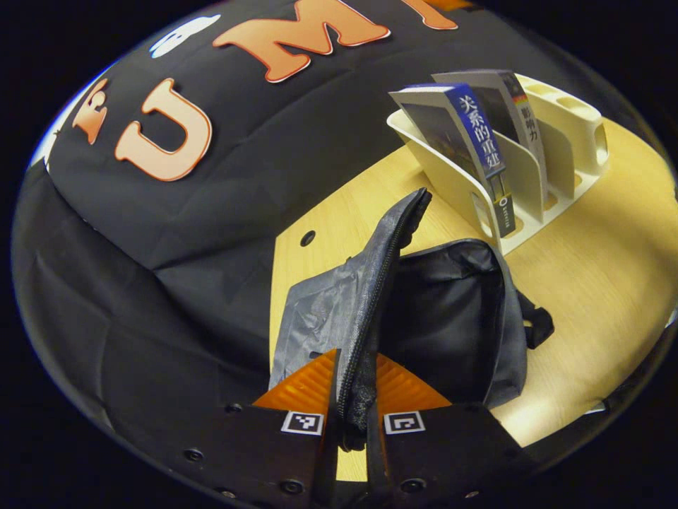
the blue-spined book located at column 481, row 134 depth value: 15.9 centimetres
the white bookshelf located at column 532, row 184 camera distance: 20.0 centimetres
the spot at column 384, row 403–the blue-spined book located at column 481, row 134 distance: 25.3 centimetres
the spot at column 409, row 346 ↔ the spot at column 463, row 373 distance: 8.0 centimetres
